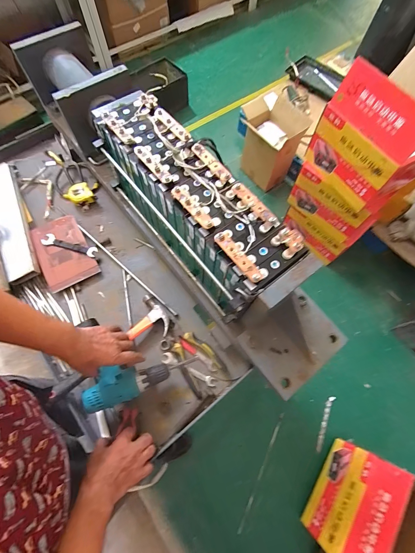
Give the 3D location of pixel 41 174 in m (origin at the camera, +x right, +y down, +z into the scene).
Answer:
(-0.531, -0.326, 0.841)

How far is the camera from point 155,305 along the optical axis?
68.4cm

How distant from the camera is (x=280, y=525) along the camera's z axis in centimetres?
108.1

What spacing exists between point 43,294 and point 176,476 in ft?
3.223

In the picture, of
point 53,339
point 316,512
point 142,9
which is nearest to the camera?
point 53,339

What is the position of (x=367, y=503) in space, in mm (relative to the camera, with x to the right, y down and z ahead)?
(518, 733, 847)

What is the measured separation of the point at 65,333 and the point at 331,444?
1260 mm

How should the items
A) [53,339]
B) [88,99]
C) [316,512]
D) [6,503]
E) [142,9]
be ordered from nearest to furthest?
[6,503], [53,339], [88,99], [316,512], [142,9]

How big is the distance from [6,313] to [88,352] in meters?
0.149

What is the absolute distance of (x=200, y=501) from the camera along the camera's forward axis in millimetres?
1122

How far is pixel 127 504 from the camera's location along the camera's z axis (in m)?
1.061

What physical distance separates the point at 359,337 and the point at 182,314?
1078 mm

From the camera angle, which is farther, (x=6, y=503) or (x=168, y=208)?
(x=168, y=208)

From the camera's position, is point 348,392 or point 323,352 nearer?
point 323,352

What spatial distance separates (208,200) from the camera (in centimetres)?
49.2

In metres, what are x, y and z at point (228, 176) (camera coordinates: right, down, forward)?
(0.040, -0.190, 0.496)

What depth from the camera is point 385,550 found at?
0.744 m

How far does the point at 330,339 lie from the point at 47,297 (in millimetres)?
731

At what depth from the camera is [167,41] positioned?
2183 millimetres

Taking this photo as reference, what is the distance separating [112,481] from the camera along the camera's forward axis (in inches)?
18.36

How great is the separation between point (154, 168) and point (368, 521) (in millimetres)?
1181

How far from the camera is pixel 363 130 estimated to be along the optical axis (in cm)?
89.4

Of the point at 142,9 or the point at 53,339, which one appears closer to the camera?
the point at 53,339
